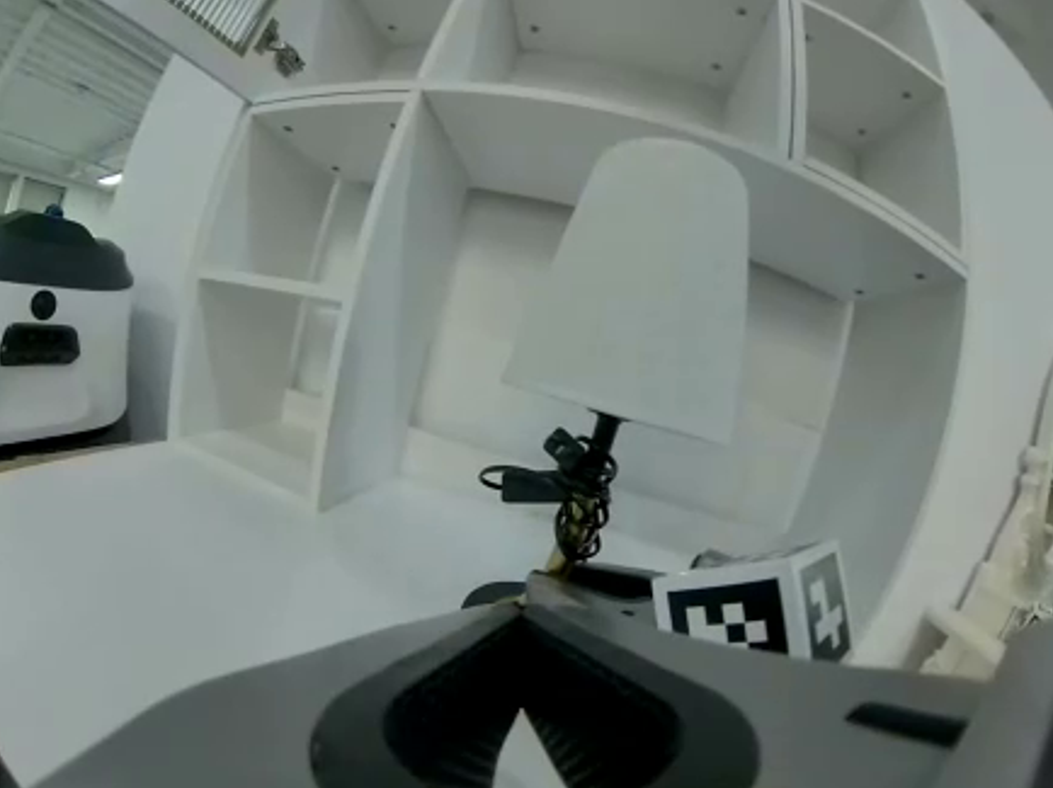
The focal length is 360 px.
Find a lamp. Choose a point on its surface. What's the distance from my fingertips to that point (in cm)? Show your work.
Where the fingertips would meet: at (543, 587), depth ~ 11.0 cm
Lamp: at (634, 294), depth ~ 18.0 cm
Ahead = object depth - fingertip depth = 18.0 - 11.0 = 7.0 cm
Right of the fingertips ~ 5.3 cm
Down from the fingertips ~ -11.8 cm
Total distance = sqrt(ahead**2 + right**2 + down**2) = sqrt(7.0**2 + 5.3**2 + (-11.8)**2) = 14.7 cm
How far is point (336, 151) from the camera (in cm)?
45.7
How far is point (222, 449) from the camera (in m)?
0.442
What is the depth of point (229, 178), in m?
0.369
